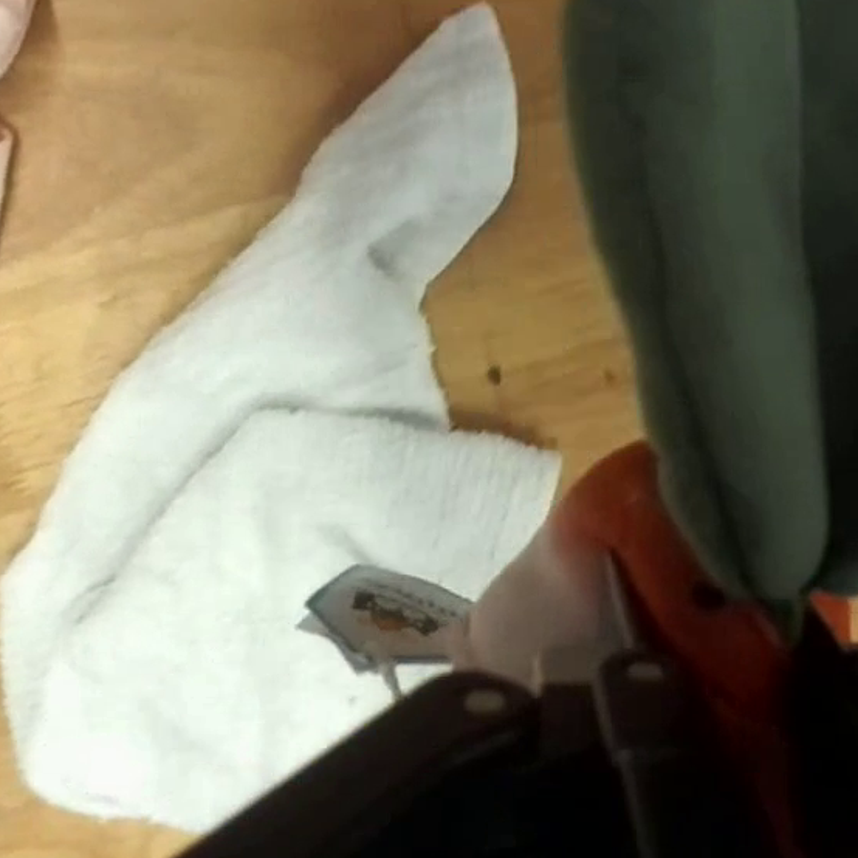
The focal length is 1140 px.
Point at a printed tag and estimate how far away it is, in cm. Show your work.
Location: (392, 610)
Edge pixels: (368, 665), (399, 573)
Apparent size = sqrt((399 - 368)**2 + (665 - 573)**2) = 97 px
True size ~ 3.2 cm
Distance = focal length * true size / apparent size = 1140 * 3.2 / 97 = 37.6 cm
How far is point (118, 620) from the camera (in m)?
0.369
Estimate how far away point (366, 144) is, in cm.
33.6
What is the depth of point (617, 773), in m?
0.103
